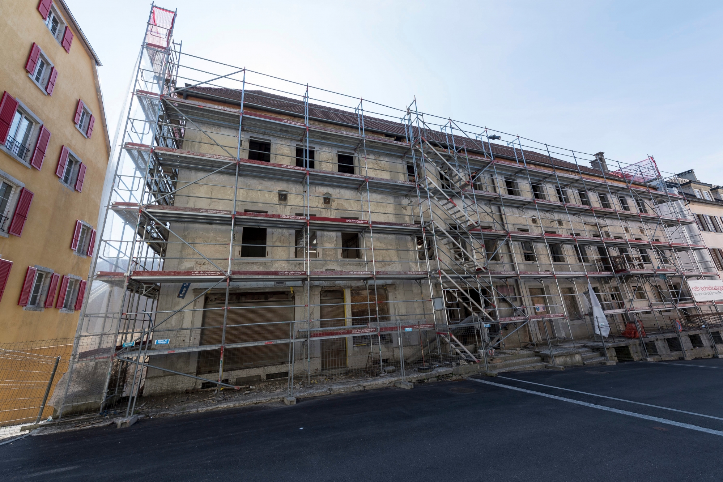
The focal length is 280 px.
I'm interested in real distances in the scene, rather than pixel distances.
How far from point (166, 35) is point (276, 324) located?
39.6ft

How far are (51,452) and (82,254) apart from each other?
43.3 feet

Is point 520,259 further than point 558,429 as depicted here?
Yes

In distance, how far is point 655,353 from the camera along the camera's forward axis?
13.8 m

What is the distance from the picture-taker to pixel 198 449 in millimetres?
4883

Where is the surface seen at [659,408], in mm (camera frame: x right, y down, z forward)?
(6693, 3753, 6191)

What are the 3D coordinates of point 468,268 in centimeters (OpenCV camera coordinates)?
(520, 135, 1339)

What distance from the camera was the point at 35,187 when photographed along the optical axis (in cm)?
1087

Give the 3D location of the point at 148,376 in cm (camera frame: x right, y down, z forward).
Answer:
(-673, 428, 872)

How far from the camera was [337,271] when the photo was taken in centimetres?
1053

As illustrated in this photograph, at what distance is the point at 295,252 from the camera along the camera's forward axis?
11.6 metres

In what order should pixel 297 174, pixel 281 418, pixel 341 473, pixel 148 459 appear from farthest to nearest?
pixel 297 174
pixel 281 418
pixel 148 459
pixel 341 473

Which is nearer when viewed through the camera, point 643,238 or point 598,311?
point 598,311

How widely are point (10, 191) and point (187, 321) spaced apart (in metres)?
7.97

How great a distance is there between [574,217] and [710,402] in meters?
14.4

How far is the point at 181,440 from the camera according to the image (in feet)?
17.5

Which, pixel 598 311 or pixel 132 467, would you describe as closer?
pixel 132 467

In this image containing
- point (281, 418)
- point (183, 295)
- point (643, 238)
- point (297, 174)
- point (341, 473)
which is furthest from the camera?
point (643, 238)

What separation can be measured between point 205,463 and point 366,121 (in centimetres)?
1690

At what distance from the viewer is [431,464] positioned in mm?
4012

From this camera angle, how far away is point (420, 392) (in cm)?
813

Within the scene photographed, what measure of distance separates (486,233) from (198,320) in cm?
1319

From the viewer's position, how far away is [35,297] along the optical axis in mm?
10969
